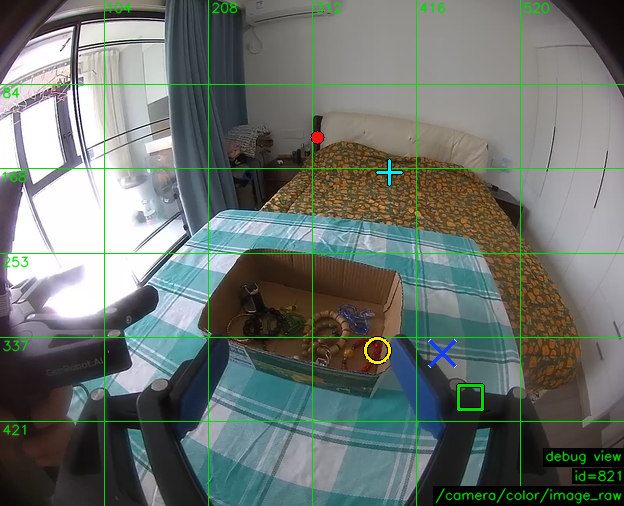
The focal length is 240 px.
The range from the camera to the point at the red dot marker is 7 ft.
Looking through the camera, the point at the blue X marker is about 1 ft away.
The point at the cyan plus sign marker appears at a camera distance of 6 ft.
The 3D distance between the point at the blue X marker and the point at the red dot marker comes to 8 ft.
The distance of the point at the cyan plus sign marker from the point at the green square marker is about 7 ft.
